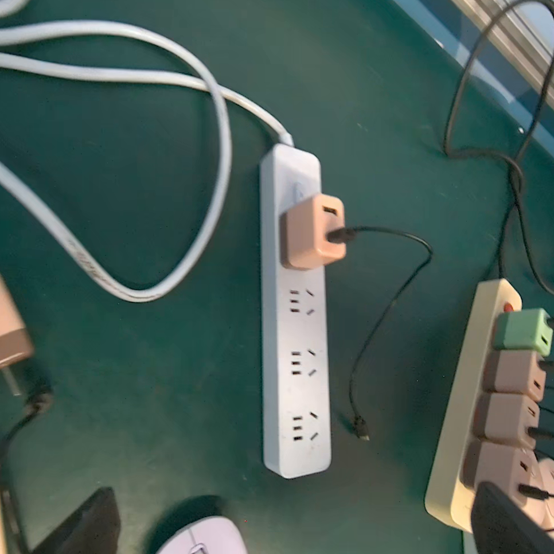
If the picture were rotated 90 degrees clockwise, would the cream power strip located at <460, 405> appear above or below the white power strip located at <293, 345>? -> below
To list the white power strip located at <293, 345> after the cream power strip located at <460, 405> when naming things across the image from one edge to the other, which edge, left or right, do you begin at? -> right
